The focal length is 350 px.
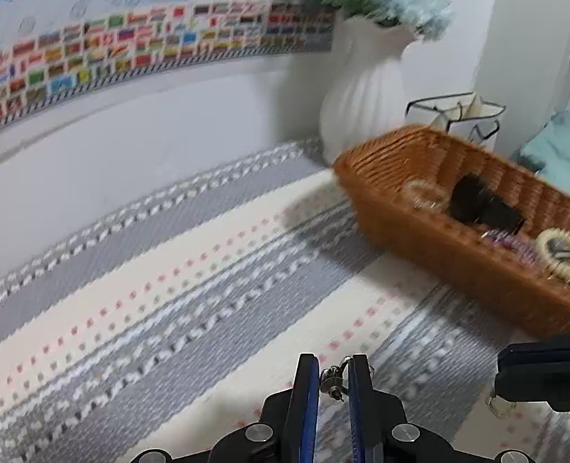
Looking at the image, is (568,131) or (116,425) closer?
(116,425)

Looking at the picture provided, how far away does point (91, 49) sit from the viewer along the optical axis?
0.213 metres

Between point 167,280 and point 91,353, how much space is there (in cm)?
7.8

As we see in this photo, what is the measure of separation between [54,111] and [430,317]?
32.2 centimetres

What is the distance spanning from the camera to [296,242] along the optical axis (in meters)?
0.286

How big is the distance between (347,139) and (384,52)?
0.099m

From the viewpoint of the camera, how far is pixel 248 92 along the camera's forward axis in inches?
13.61

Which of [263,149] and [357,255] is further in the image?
[263,149]

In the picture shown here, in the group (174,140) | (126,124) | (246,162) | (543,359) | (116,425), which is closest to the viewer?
(543,359)

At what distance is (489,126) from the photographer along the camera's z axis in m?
0.563

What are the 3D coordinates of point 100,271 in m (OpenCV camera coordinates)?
(-0.144, 0.027, 0.243)

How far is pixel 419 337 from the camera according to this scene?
0.694ft

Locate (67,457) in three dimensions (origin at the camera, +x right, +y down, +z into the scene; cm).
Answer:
(-13.1, 12.0, 13.9)

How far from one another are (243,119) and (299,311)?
22.2 centimetres

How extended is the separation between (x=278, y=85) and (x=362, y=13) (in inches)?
5.03

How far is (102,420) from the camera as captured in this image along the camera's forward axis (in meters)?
0.161

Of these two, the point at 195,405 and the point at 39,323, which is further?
the point at 39,323

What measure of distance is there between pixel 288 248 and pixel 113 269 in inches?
5.52

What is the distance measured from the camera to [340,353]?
20.5 cm

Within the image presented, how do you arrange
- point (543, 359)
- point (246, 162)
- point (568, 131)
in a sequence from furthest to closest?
point (568, 131), point (246, 162), point (543, 359)

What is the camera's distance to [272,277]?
0.255m

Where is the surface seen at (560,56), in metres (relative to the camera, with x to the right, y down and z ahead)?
(0.600, -0.433, 0.542)

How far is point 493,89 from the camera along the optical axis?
0.707 metres
